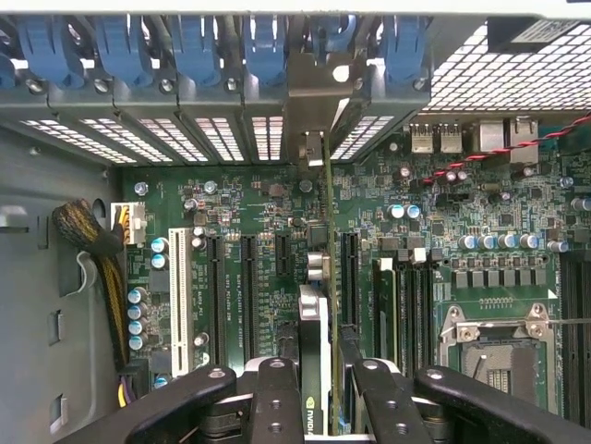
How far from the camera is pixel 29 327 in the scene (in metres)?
0.144

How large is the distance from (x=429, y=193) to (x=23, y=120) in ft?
0.683

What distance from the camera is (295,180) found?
22.6 cm

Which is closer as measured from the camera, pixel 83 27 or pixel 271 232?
pixel 83 27

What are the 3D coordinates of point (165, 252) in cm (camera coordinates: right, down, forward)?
(-7.7, 1.5, 21.7)

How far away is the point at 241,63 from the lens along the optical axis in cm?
11.3

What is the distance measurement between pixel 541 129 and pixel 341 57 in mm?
174

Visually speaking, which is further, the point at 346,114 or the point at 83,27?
the point at 346,114

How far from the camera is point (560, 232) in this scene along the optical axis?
23.4cm

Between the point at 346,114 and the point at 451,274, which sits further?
the point at 451,274

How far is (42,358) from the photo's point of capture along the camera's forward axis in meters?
0.152

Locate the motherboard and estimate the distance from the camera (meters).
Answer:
[269,268], 0.224 meters

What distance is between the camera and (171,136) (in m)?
0.154

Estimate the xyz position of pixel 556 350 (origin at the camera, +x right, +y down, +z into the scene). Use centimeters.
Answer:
(17.0, 8.0, 23.3)

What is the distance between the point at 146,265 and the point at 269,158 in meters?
0.099

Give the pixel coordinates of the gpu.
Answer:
(314,319)

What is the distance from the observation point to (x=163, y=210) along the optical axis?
0.726 ft

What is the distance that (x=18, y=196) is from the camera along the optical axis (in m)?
0.139

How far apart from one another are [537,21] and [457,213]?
157 millimetres
